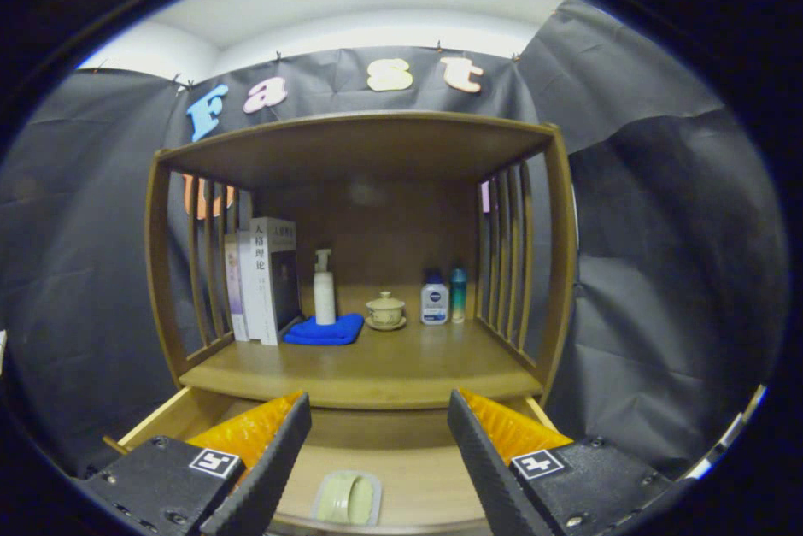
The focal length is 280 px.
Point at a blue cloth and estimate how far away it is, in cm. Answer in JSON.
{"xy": [312, 334], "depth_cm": 50.6}
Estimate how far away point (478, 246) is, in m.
0.601
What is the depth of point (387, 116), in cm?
24.8
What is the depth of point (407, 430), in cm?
38.0
